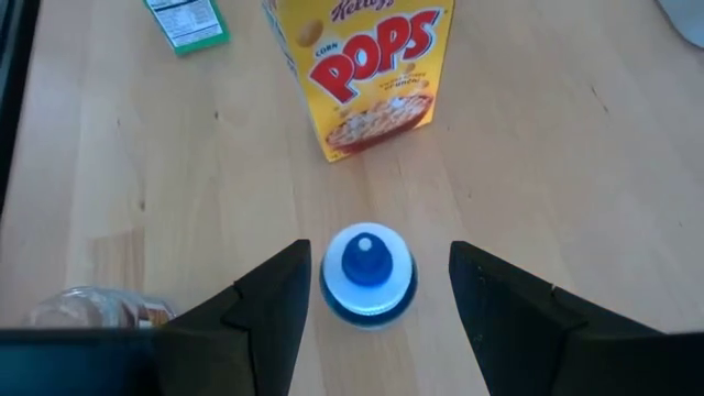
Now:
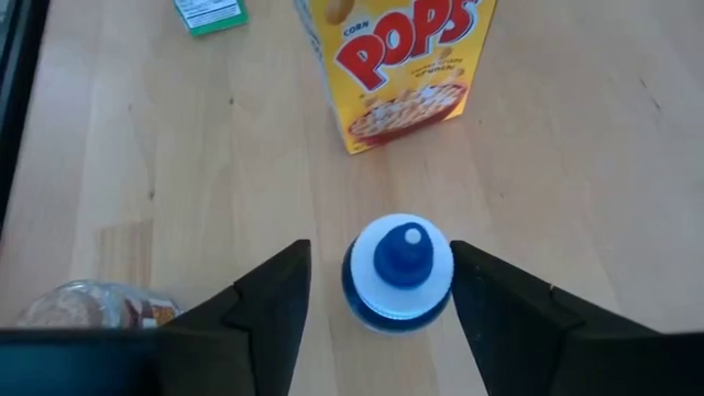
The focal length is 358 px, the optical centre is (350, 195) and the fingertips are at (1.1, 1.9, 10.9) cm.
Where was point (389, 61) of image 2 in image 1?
[359, 76]
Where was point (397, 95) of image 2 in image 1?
[369, 106]
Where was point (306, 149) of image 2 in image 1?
[288, 158]
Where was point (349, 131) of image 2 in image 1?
[326, 141]
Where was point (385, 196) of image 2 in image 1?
[363, 199]
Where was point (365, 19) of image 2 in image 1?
[334, 41]
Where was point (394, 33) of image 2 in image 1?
[361, 52]
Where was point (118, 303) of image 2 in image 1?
[116, 306]
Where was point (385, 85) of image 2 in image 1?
[357, 98]
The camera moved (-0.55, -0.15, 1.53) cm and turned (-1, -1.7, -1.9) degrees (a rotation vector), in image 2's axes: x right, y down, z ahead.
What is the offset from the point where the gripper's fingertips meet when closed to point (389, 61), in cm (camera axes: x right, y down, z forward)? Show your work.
In image 1: (359, 76)
Lens distortion: small
With the camera's turn undone = (359, 76) rotated by (1, 1.7, 1.9) degrees = (374, 69)
Disparity in x = 374 - 389 = -15 px
Pixels from centre = 374 - 350 = 24 px
Depth = (focal length * move right - pixels from centre * move ahead) / disparity = (358 * (-0.55) - 24 * 1.53) / (-15) = (-196.9 - 36.72) / (-15) = -233.62 / (-15) = 15.6 cm
Right of the camera = (x - centre x) * depth / focal length = (389 - 350) * 15.6 / 358 = 1.7 cm
Down from the camera = (y - centre y) * depth / focal length = (61 - 195) * 15.6 / 358 = -5.8 cm
From the fingertips = (right, down, depth) - fingertips = (1.7, -5.8, 15.6) - (1.1, 1.9, 10.9) = (0.6, -7.7, 4.7) cm
Would closing now pinch that exact spot? no
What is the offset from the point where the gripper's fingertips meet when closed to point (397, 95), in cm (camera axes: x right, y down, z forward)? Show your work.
In image 1: (369, 106)
Lens distortion: small
With the camera's turn undone = (369, 106) rotated by (1, 1.7, 1.9) degrees = (383, 100)
Disparity in x = 383 - 397 = -14 px
Pixels from centre = 383 - 350 = 33 px
Depth = (focal length * move right - pixels from centre * move ahead) / disparity = (358 * (-0.55) - 33 * 1.53) / (-14) = (-196.9 - 50.49) / (-14) = -247.39 / (-14) = 17.7 cm
Right of the camera = (x - centre x) * depth / focal length = (397 - 350) * 17.7 / 358 = 2.3 cm
Down from the camera = (y - centre y) * depth / focal length = (95 - 195) * 17.7 / 358 = -4.9 cm
From the fingertips = (right, down, depth) - fingertips = (2.3, -4.9, 17.7) - (1.1, 1.9, 10.9) = (1.2, -6.8, 6.8) cm
Would closing now pinch that exact spot? no
